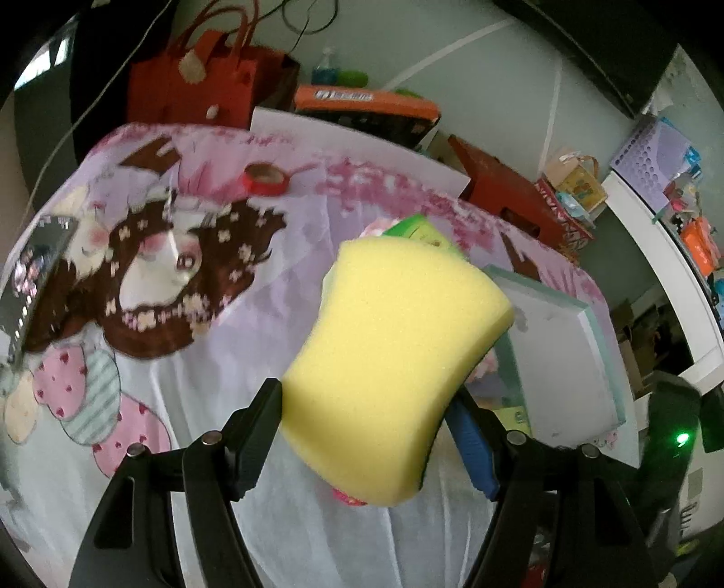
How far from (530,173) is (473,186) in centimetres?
40.4

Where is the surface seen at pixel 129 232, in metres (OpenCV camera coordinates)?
(-0.216, -0.074, 0.185)

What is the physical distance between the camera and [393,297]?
9.1 centimetres

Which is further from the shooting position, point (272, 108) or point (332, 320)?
point (272, 108)

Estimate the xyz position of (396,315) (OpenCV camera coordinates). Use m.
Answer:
(0.011, 0.001, 0.089)

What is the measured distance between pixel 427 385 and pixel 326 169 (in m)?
0.351

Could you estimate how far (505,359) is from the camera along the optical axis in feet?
0.826

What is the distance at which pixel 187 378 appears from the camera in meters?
0.157

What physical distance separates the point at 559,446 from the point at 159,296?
1.411 ft

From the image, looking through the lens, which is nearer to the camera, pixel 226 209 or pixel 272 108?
pixel 226 209

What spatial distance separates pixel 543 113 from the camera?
20.29 inches

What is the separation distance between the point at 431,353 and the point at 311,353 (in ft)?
0.148

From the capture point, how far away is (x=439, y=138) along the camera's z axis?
62.7cm

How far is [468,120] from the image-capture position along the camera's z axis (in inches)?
23.25

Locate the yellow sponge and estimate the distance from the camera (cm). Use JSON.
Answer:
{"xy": [394, 362], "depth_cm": 8.6}

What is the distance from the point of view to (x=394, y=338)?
0.287ft

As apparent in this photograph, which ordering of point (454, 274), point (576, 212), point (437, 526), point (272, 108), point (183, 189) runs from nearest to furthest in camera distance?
point (454, 274) < point (437, 526) < point (183, 189) < point (272, 108) < point (576, 212)

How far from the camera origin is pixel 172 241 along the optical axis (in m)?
0.202
